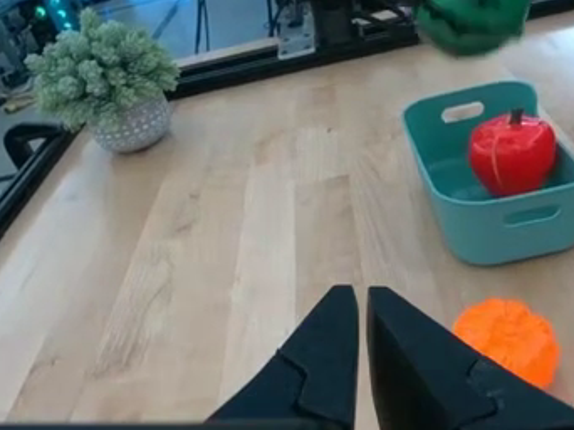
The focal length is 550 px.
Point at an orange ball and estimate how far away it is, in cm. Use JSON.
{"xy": [499, 326], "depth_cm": 26.7}
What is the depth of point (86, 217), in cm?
53.0
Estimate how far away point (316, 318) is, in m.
0.089
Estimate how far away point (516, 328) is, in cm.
26.5
